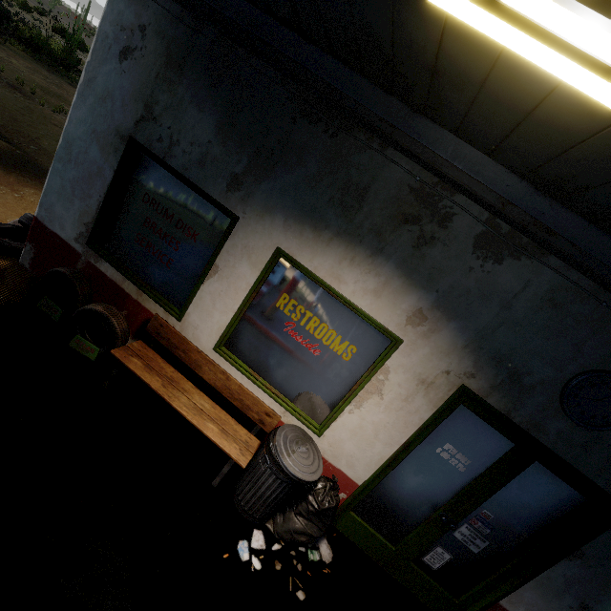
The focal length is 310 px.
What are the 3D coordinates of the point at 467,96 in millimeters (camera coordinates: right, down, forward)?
(1086, -1400, 2051)

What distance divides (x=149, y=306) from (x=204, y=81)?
2.77m

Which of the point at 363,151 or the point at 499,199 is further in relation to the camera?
the point at 363,151

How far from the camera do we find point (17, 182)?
6301 mm

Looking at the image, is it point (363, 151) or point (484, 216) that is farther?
point (363, 151)

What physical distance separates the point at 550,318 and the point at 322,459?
9.05 feet

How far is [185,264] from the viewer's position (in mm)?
3900

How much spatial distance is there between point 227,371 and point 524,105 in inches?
147

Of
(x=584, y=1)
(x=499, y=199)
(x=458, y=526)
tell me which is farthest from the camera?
(x=458, y=526)

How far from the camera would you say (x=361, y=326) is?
3.43 m

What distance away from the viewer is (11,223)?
17.0 ft

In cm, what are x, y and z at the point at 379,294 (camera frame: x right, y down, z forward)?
(79, -12, 326)

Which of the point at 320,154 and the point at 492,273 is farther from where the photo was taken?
the point at 320,154

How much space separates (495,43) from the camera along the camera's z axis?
1.51 meters

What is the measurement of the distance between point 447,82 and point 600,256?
1910 millimetres

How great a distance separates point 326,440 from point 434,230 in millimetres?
2698

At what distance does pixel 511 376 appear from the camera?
3053mm

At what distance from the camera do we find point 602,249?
8.26 feet

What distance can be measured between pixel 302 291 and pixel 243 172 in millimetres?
1490

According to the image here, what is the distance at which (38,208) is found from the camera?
4324 mm

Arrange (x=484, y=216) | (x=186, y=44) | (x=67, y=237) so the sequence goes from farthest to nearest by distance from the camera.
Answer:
1. (x=67, y=237)
2. (x=186, y=44)
3. (x=484, y=216)

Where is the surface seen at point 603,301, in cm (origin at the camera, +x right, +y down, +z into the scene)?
(267, -4, 273)

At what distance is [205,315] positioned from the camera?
3887mm
